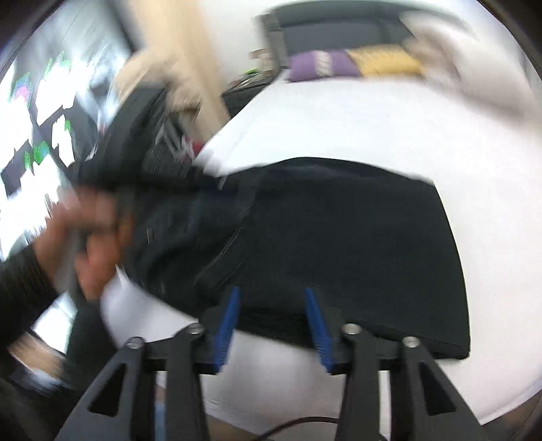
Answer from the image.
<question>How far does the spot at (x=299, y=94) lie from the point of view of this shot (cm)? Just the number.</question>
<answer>68.4</answer>
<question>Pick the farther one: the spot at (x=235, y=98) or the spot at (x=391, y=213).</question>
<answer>spot at (x=235, y=98)</answer>
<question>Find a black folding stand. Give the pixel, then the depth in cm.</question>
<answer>No black folding stand visible.</answer>
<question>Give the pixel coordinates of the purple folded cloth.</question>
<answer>(x=322, y=66)</answer>
